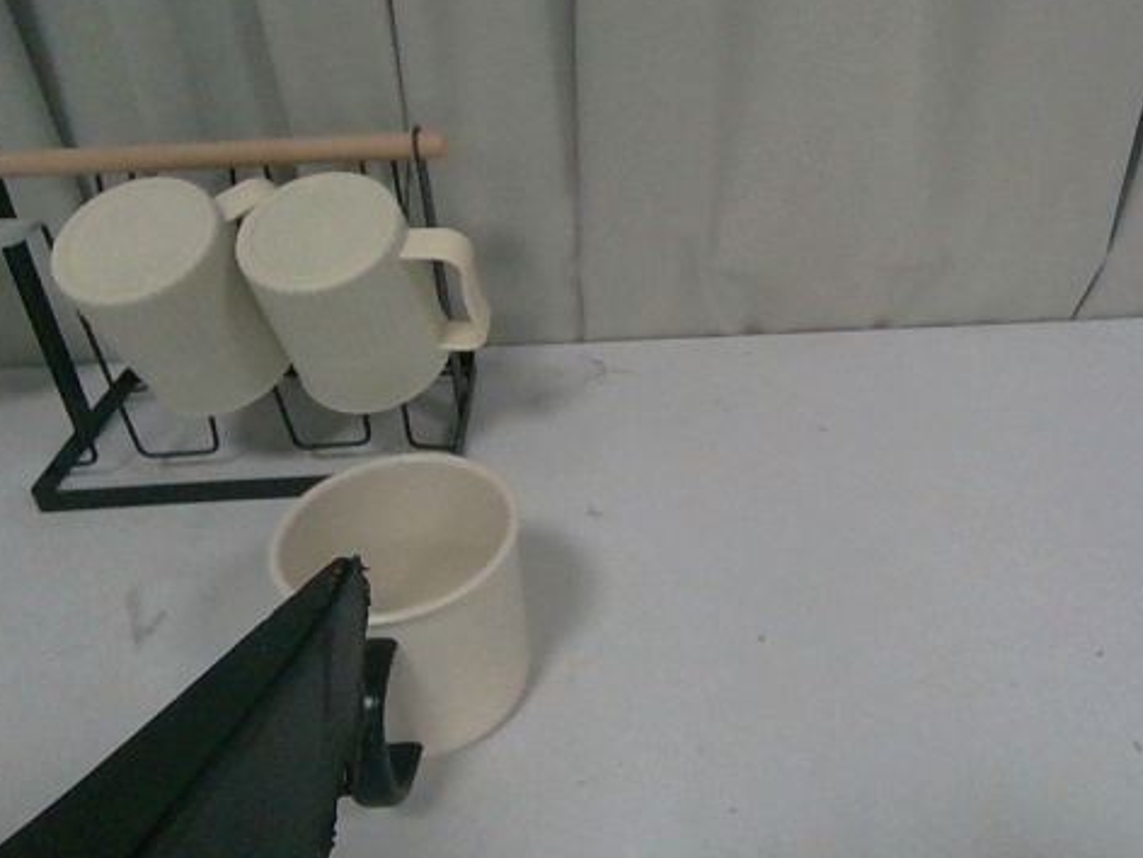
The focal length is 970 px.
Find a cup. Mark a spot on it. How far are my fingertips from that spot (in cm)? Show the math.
Where the fingertips would meet: pixel (718, 562), depth: about 10.0 cm
Cup: pixel (429, 517), depth: about 42.1 cm
Ahead = object depth - fingertip depth = 42.1 - 10.0 = 32.1 cm
Right of the fingertips: about -10.1 cm
Down from the fingertips: about 5.2 cm
Straight-line distance = sqrt(ahead^2 + right^2 + down^2) = sqrt(32.1^2 + (-10.1)^2 + 5.2^2) = 34.1 cm
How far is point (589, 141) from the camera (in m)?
0.554
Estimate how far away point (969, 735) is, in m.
0.387
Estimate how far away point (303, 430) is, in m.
0.562
